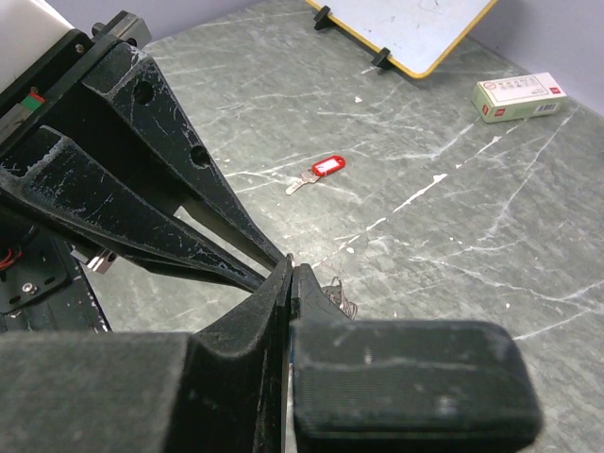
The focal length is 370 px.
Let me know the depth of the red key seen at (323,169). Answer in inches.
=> 19.0 inches
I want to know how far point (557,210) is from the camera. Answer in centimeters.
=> 46.1 centimeters
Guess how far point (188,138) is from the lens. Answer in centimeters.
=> 14.4 centimeters
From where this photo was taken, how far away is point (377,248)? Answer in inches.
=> 16.9 inches
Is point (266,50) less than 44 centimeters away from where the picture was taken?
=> no
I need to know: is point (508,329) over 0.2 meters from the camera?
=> yes
